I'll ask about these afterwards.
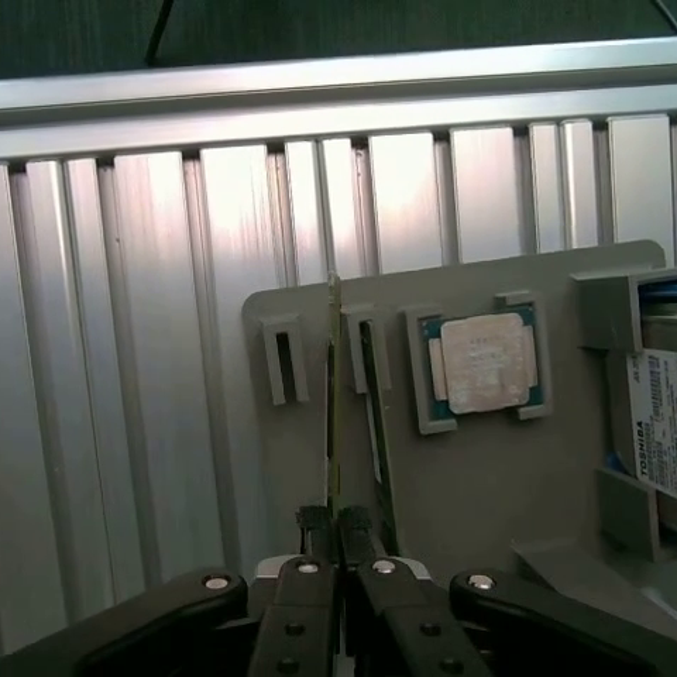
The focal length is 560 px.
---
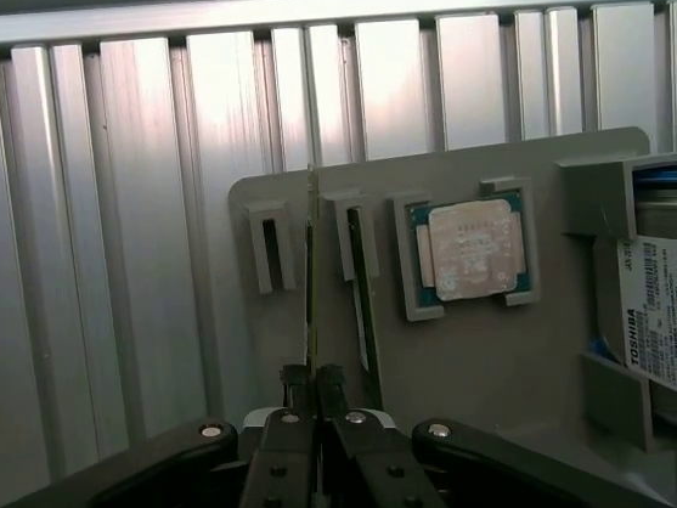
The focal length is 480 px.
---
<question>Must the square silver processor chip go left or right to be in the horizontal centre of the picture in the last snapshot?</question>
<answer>left</answer>
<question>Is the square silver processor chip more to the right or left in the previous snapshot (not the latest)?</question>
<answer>right</answer>
